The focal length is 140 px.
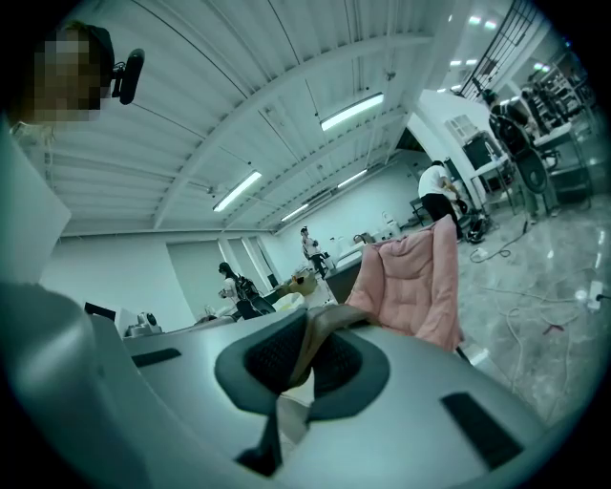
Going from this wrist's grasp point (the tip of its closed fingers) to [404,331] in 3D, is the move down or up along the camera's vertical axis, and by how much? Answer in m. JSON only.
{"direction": "down", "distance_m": 0.414}

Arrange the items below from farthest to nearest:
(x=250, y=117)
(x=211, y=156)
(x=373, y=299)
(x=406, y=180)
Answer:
(x=406, y=180) > (x=211, y=156) > (x=250, y=117) > (x=373, y=299)

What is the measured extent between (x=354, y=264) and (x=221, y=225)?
12.519 feet

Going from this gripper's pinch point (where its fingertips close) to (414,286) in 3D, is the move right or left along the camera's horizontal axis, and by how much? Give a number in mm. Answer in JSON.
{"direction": "right", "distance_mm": 574}

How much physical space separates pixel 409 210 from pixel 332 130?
3733 mm

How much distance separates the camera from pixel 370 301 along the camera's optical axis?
2.659ft

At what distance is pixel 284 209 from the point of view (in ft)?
15.41

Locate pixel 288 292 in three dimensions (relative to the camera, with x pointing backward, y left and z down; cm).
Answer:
(-387.6, 48.9, 142.6)

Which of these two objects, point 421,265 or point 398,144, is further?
point 398,144

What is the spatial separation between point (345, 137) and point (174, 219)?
13.276 ft

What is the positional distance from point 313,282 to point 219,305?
8.273 ft

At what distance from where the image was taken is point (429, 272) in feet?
1.82

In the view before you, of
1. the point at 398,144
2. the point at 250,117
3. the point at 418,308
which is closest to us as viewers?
the point at 418,308

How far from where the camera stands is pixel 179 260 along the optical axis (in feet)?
8.10

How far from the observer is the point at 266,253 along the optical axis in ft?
15.15

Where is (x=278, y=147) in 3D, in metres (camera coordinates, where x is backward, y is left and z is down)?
(-2.256, 0.494, -1.661)

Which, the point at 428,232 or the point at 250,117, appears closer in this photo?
the point at 428,232

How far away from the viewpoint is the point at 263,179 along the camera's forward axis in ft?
9.69

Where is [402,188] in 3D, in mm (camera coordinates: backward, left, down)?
(-4211, -3264, -1805)

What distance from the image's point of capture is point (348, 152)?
11.484 ft

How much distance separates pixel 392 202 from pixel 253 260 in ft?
16.46

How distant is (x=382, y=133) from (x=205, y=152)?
160.38 inches

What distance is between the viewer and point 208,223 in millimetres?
3331

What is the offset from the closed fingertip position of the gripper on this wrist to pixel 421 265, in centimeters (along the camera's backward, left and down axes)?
(-49.0, -57.5, 6.2)

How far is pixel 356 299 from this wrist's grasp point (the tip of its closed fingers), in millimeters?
858

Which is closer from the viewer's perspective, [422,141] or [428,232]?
[428,232]

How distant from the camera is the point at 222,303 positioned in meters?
2.92
